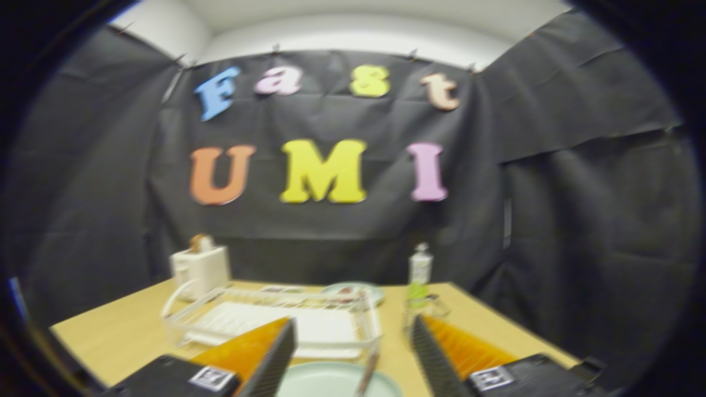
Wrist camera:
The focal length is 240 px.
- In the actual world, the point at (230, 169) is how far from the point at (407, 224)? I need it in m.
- 0.807 m
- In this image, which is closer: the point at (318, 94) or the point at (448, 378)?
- The point at (448, 378)
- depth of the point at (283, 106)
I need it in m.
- 0.987 m
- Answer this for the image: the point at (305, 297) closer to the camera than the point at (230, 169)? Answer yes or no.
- Yes
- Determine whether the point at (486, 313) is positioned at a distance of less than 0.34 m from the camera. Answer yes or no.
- No
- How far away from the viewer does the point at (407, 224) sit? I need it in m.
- 0.951 m
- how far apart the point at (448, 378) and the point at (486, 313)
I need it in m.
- 0.612 m
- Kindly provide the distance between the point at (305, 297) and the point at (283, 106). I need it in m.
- 0.924 m
